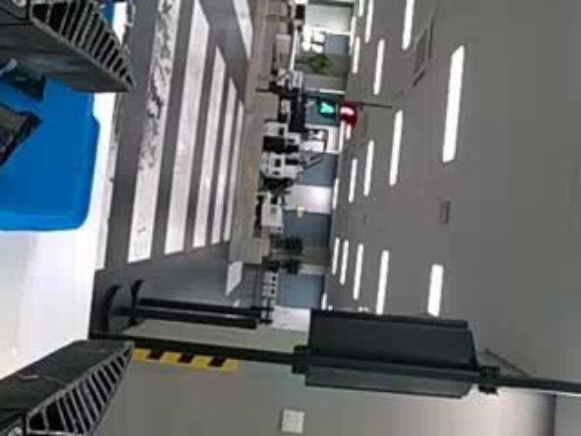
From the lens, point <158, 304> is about 2.5 metres away.
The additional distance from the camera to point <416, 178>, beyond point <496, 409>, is 3.1 metres.
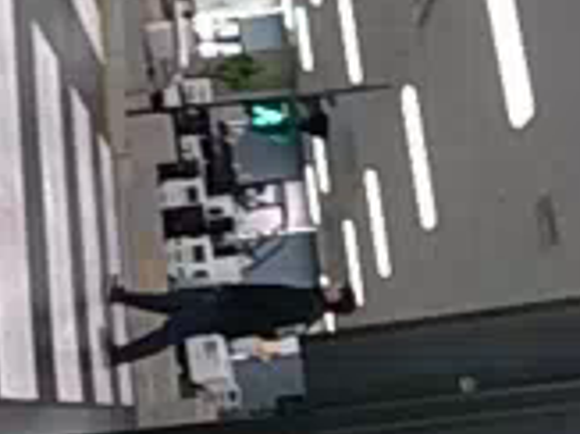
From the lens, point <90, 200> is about 5.4 metres away.
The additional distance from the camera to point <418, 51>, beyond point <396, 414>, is 5.3 metres.
